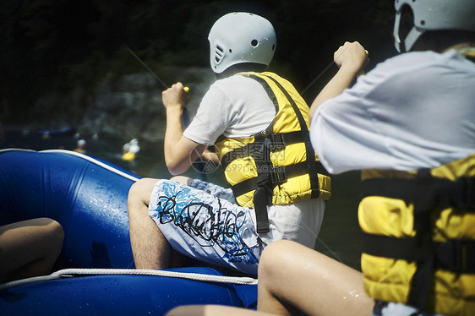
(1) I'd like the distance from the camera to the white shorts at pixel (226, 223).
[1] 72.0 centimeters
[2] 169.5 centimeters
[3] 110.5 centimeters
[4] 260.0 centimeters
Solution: [4] 260.0 centimeters
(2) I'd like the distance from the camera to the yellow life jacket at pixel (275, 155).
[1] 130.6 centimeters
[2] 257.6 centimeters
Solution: [2] 257.6 centimeters
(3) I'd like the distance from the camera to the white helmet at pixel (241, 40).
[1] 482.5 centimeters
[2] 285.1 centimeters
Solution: [2] 285.1 centimeters
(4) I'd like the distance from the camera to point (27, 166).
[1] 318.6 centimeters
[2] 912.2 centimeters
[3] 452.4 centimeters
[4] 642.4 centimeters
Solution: [1] 318.6 centimeters
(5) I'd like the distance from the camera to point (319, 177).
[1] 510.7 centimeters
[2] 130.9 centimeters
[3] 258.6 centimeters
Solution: [3] 258.6 centimeters
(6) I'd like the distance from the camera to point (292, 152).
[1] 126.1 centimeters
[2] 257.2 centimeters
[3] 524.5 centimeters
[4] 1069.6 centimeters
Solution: [2] 257.2 centimeters
